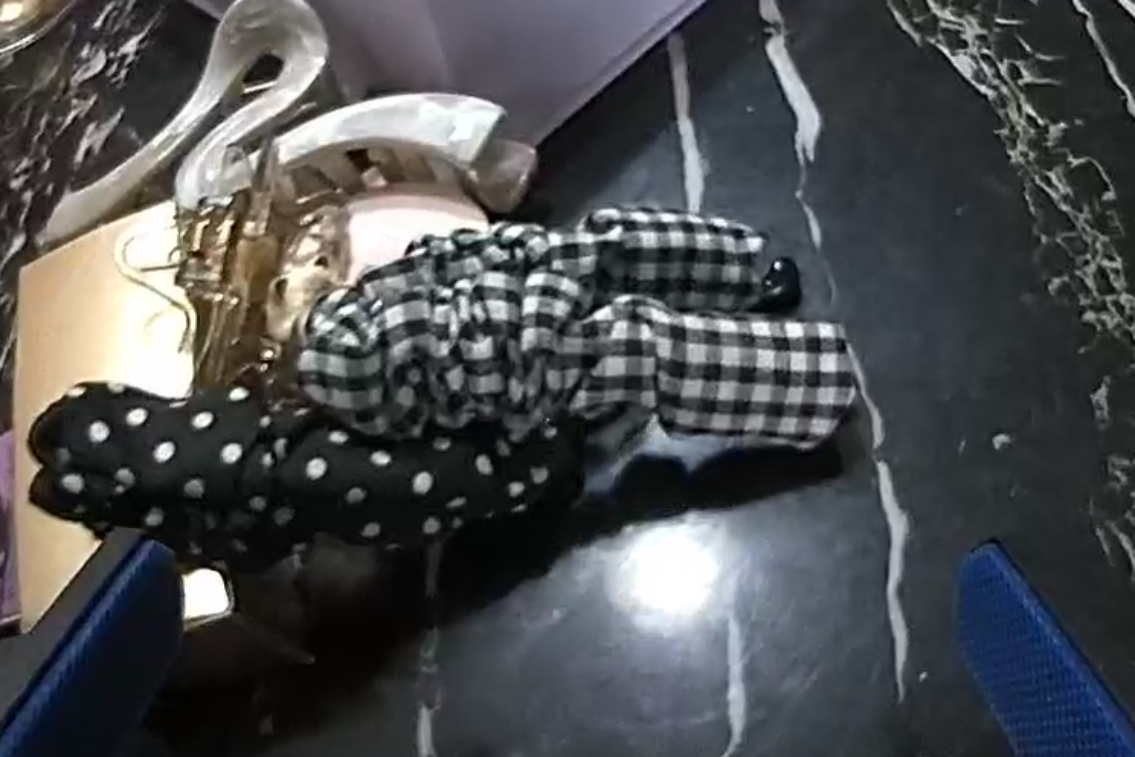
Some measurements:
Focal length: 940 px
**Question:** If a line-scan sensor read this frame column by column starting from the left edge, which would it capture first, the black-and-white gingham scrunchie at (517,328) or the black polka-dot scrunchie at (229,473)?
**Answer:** the black polka-dot scrunchie

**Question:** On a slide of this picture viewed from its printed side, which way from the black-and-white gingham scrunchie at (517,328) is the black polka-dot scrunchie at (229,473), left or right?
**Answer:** left

